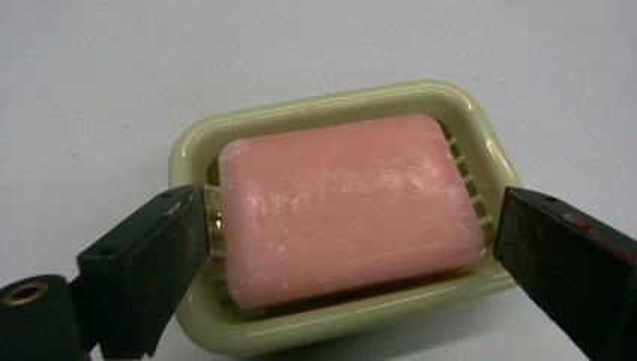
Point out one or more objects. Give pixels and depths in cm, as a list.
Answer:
- pale green soap dish [316, 101]: 12.8 cm

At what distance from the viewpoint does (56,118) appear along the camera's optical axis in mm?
163

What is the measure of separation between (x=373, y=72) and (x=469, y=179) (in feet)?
0.267

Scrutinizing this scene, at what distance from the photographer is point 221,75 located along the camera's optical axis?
0.573 feet

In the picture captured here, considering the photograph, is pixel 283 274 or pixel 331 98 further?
pixel 331 98

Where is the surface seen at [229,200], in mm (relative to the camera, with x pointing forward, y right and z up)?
(98, -27, -6)

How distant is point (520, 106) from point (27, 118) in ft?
0.824

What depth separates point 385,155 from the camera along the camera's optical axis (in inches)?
4.06

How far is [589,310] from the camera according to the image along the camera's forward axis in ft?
0.209

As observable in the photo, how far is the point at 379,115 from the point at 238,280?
8.4cm

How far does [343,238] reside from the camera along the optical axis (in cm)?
9.3

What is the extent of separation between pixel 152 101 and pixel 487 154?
15.9 centimetres

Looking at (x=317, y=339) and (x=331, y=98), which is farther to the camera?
(x=331, y=98)

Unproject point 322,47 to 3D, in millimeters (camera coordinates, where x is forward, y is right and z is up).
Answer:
(184, 2, 75)

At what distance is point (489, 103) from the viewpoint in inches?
6.64

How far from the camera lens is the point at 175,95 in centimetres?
16.9

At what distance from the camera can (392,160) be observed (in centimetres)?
10.3

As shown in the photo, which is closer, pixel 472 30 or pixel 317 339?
pixel 317 339
